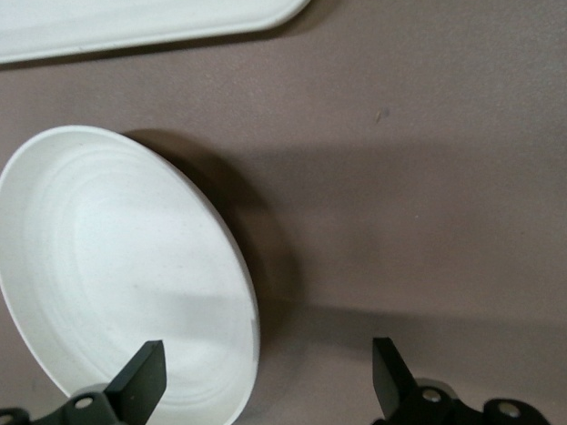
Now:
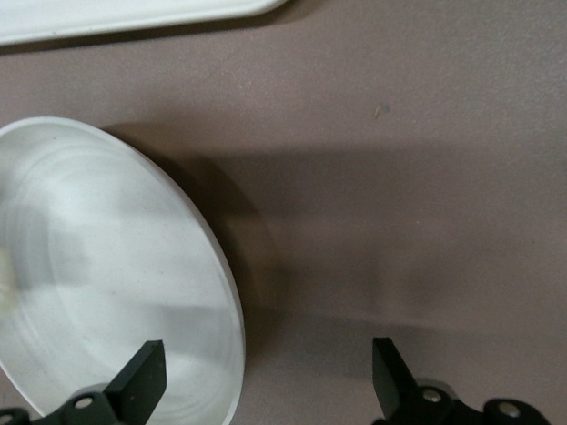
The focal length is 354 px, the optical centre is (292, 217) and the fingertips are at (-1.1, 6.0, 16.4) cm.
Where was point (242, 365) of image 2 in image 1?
[257, 352]
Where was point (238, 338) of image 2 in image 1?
[253, 327]
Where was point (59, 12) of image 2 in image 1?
[84, 29]
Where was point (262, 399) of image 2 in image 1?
[275, 382]
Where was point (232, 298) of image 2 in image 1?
[247, 290]
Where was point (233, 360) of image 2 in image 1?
[248, 347]
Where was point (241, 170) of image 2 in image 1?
[253, 170]
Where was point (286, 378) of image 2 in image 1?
[298, 362]
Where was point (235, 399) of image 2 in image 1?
[249, 384]
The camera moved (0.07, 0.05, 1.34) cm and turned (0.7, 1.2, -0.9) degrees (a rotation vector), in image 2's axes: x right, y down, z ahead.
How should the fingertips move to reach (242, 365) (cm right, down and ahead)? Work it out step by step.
Match in image 1: (257, 352)
Lens distortion: small
Without the rotation = (257, 352) rotated by (-0.7, -1.2, 0.9) degrees = (247, 357)
Shift in y = 357 − 365 = -8 px, too small to triangulate
Depth ≈ 15.7 cm
Right of the camera = (x − centre x) × depth ÷ focal length = (242 − 292) × 15.7 ÷ 354 = -2.2 cm
Down from the camera = (y − centre y) × depth ÷ focal length = (365 − 217) × 15.7 ÷ 354 = 6.6 cm
From the fingertips = (right, down, depth) − fingertips = (-2.2, 6.6, 15.7) − (-1.1, 6.0, 16.4) = (-1.1, 0.6, -0.7) cm
Between the fingers? yes
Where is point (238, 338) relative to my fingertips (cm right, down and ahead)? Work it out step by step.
Match in image 1: (253, 327)
Lens distortion: small
Without the rotation = (253, 327) rotated by (-0.7, -1.2, 0.9) degrees = (244, 331)
Shift in y = 331 − 338 = -7 px, too small to triangulate
Depth ≈ 15.6 cm
Right of the camera = (x − centre x) × depth ÷ focal length = (238 − 292) × 15.6 ÷ 354 = -2.4 cm
Down from the camera = (y − centre y) × depth ÷ focal length = (338 − 217) × 15.6 ÷ 354 = 5.3 cm
From the fingertips = (right, down, depth) − fingertips = (-2.4, 5.3, 15.6) − (-1.1, 6.0, 16.4) = (-1.3, -0.7, -0.8) cm
Between the fingers? yes
